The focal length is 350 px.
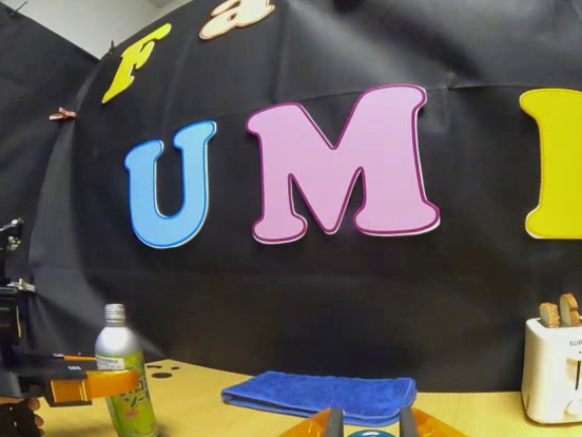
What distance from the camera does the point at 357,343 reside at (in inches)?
26.07

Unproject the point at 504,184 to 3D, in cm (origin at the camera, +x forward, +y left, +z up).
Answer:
(51.3, -36.7, 8.2)

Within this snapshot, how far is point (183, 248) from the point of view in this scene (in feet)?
2.956

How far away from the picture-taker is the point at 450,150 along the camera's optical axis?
1.883 feet

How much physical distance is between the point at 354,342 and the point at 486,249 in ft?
1.149

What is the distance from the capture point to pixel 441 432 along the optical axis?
0.094m

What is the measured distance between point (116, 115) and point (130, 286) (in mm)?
805

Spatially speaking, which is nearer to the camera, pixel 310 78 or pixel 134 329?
pixel 310 78

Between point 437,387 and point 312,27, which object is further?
point 312,27

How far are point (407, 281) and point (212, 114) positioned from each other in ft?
2.395

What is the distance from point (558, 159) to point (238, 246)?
0.707m

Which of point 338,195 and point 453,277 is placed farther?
point 338,195

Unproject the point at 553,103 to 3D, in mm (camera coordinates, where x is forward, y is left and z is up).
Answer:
(452, -447, 264)

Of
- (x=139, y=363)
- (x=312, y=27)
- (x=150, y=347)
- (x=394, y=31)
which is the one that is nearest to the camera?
(x=139, y=363)

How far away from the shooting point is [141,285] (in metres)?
0.981

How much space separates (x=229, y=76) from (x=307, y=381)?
37.51 inches

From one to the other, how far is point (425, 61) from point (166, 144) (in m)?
0.771

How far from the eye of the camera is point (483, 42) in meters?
0.547

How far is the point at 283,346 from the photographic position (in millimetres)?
748

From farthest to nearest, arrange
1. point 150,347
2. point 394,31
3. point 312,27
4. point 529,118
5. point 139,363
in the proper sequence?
point 150,347, point 312,27, point 394,31, point 529,118, point 139,363

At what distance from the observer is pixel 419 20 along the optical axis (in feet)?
2.105

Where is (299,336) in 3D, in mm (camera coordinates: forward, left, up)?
(726, -13, -297)

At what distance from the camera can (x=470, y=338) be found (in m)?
0.546
